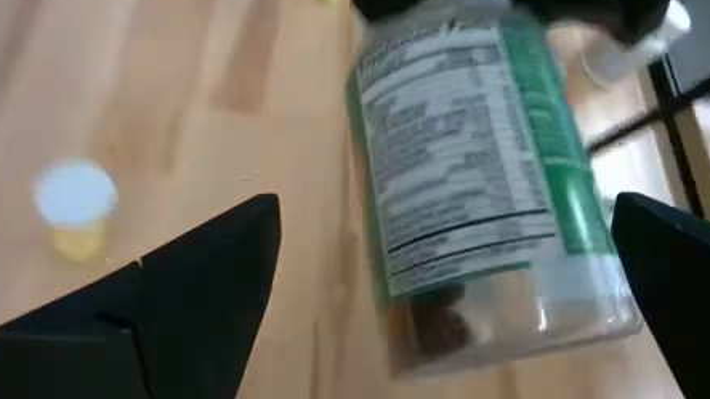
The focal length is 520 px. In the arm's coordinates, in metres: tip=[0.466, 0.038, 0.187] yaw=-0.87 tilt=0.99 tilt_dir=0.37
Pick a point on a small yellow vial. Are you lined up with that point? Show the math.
Small yellow vial: at (77, 193)
Where the gripper would land if lowered straight down: (446, 231)
Gap right in the picture ≈ -0.090 m
Gap up in the picture ≈ 0.045 m
Picture right, in the arm's axes = (cos(yaw), sin(yaw)) = (cos(-0.87), sin(-0.87)) = (0.645, -0.764)
Picture up, in the arm's axes = (-sin(yaw), cos(yaw)) = (0.764, 0.645)
Move = gap right * picture right + gap up * picture up = -0.090 * (0.645, -0.764) + 0.045 * (0.764, 0.645) = (-0.024, 0.098) m
Target = tip + move = (0.466, 0.038) + (-0.024, 0.098) = (0.442, 0.136) m
Length of the move = sqrt((-0.024)^2 + 0.098^2) = 0.101 m
Lined up (within 0.02 m)? 0.101 >= 0.02, so no
